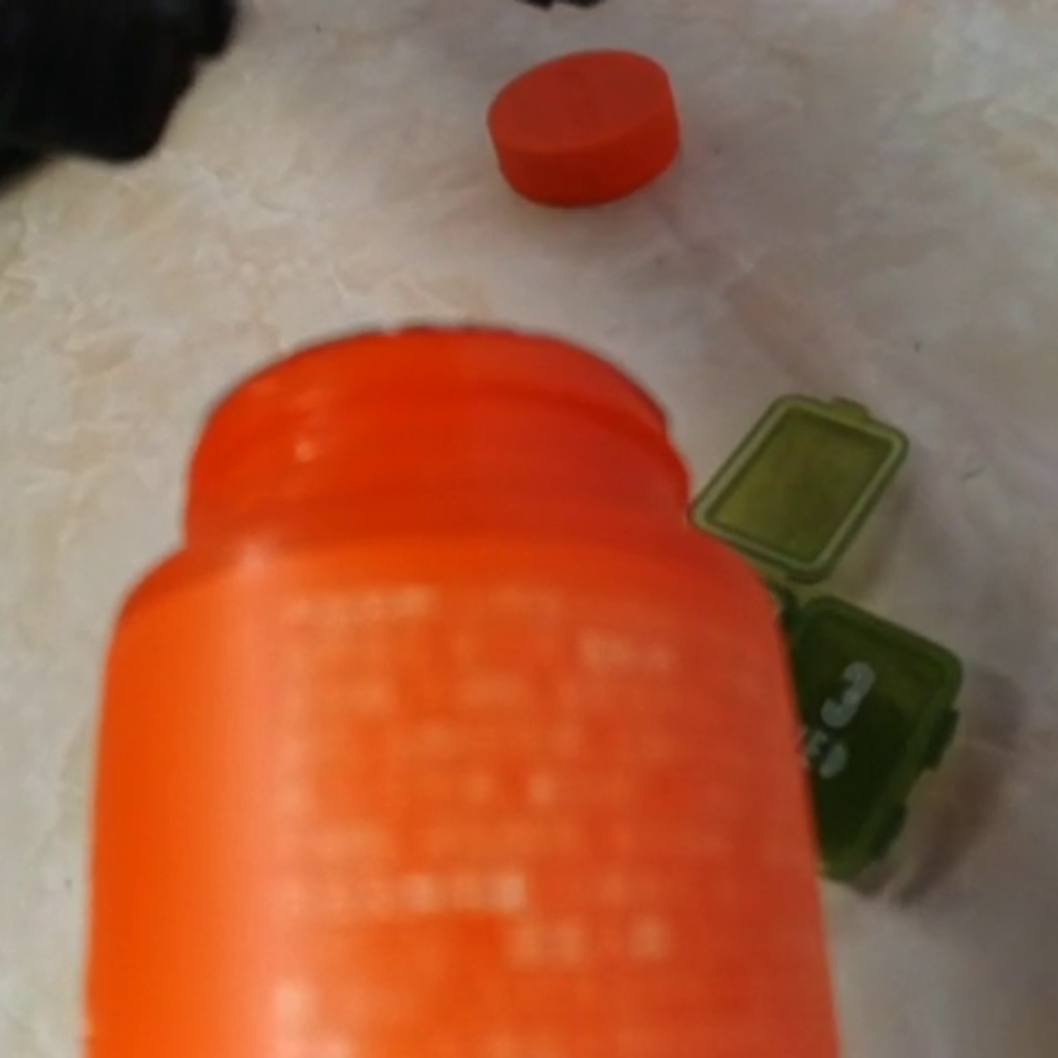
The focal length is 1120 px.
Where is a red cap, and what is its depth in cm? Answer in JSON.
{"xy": [585, 126], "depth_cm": 28.5}
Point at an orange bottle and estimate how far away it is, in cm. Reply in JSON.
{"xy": [452, 781], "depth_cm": 5.7}
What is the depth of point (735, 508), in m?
0.204
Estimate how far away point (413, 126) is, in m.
0.342
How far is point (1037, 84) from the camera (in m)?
0.276
